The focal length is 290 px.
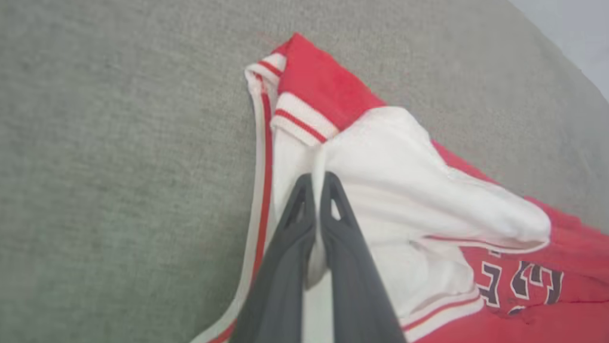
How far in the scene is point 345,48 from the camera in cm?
18.1

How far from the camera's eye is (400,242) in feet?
0.491

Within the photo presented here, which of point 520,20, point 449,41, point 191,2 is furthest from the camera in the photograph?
point 520,20

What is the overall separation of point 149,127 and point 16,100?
45 millimetres

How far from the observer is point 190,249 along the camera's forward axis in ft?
0.417

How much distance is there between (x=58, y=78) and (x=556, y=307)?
0.364 metres

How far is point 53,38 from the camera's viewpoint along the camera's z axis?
118mm

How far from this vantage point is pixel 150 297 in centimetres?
12.0

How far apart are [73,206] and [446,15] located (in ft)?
0.962

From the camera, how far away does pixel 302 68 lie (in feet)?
0.467

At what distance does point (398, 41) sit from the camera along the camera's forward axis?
0.675ft

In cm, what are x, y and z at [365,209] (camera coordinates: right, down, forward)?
(2.9, 1.8, 13.7)

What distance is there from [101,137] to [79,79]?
0.081 feet

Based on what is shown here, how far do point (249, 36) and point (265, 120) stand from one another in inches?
1.86

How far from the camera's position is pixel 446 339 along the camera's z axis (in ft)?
0.538

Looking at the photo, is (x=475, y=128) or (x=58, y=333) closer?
(x=58, y=333)

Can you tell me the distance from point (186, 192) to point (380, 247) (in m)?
0.093

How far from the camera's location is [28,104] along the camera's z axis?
0.365 feet

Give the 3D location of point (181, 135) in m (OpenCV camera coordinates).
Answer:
(-0.053, -0.016, 0.131)

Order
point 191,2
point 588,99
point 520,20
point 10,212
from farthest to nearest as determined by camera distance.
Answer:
point 588,99
point 520,20
point 191,2
point 10,212

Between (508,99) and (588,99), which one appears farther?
(588,99)

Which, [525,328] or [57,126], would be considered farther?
[525,328]

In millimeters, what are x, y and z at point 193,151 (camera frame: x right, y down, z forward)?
(-48, -9, 132)
